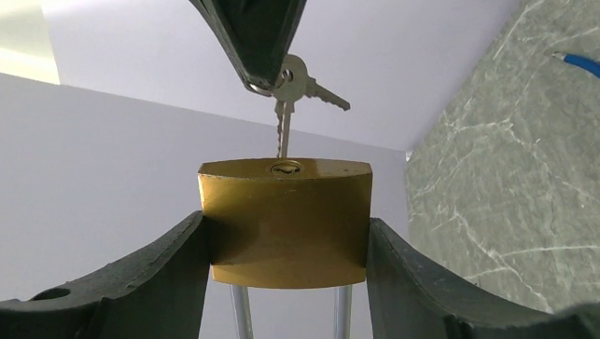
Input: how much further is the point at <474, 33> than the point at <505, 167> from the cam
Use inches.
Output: Approx. 5.9 inches
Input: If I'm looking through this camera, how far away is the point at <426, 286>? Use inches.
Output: Approx. 3.3 inches
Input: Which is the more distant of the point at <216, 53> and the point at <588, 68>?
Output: The point at <216, 53>
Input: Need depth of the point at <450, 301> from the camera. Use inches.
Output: Approx. 2.9 inches
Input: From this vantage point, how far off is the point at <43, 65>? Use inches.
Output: Approx. 37.8 inches
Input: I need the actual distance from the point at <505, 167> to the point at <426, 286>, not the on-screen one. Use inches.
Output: Approx. 24.6 inches
